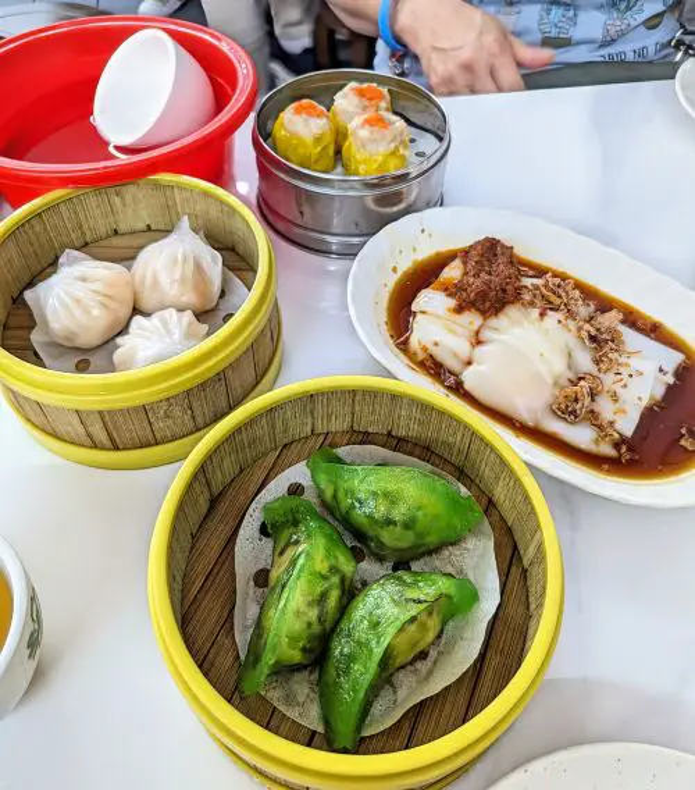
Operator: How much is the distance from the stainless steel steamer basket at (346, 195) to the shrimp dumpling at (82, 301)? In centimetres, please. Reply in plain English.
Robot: About 18.7cm, straight-line.
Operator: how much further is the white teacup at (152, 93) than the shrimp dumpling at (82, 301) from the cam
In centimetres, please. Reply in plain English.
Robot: Around 10.3cm deeper.
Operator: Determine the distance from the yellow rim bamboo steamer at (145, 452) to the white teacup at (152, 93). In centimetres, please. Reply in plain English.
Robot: About 27.1cm.
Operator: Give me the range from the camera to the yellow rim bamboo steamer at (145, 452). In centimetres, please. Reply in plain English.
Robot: I'd say 66.2cm.
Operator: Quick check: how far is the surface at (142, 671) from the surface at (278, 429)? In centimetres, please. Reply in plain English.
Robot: About 14.9cm.
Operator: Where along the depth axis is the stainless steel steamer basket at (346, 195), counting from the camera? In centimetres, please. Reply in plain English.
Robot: Depth: 74.7cm.
